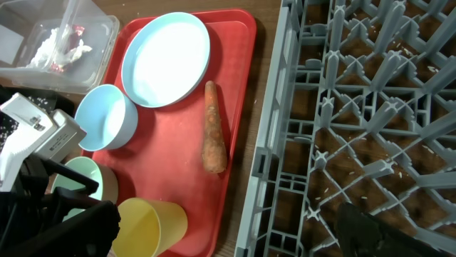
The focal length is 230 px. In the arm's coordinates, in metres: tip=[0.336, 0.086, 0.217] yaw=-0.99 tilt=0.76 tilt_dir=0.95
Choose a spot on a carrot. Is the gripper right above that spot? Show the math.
Carrot: pixel (214, 150)
Where the gripper would land: (281, 199)
Offset right in the picture ≈ -0.083 m
Offset up in the picture ≈ 0.063 m
Picture right, in the arm's axes = (cos(yaw), sin(yaw)) = (cos(-0.99), sin(-0.99)) = (0.549, -0.836)
Picture up, in the arm's axes = (-sin(yaw), cos(yaw)) = (0.836, 0.549)
Move = offset right × picture right + offset up × picture up = -0.083 × (0.549, -0.836) + 0.063 × (0.836, 0.549) = (0.007, 0.104) m
Target = tip + move = (0.336, 0.086) + (0.007, 0.104) = (0.343, 0.190) m
Length of the move = √(0.007² + 0.104²) = 0.104 m
Lined up (within 0.02 m)? 0.104 ≥ 0.02, so no
